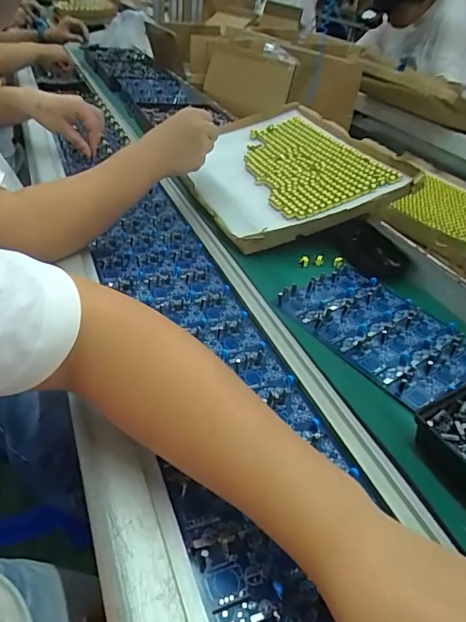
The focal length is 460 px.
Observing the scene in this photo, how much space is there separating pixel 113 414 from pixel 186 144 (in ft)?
1.29

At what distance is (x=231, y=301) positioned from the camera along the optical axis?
0.48 m

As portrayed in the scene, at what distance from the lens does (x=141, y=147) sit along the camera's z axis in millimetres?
539

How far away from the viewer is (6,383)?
25.1 cm

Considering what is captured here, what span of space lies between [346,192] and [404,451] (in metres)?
0.35

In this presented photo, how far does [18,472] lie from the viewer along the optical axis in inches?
25.10

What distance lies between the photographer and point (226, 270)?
0.53 metres

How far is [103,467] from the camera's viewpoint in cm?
31.0

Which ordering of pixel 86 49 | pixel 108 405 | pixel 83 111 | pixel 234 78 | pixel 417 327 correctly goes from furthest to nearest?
pixel 86 49 → pixel 234 78 → pixel 83 111 → pixel 417 327 → pixel 108 405

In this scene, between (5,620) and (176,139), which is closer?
(5,620)

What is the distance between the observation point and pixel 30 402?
575mm

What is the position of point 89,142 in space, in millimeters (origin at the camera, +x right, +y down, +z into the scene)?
(-227, -267, 725)

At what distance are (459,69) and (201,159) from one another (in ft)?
3.60

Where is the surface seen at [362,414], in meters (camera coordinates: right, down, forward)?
(0.102, 0.082, 0.361)

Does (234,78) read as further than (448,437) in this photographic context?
Yes

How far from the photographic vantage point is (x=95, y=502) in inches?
11.59

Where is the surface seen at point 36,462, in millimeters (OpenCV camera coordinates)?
(-266, 204, 617)

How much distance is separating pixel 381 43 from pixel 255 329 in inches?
48.91

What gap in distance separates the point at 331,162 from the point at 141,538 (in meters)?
0.53

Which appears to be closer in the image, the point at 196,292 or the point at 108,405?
the point at 108,405

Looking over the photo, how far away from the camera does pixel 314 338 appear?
43.2 cm

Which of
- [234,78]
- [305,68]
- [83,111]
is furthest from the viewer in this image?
[234,78]

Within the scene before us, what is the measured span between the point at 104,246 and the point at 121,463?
0.31 meters
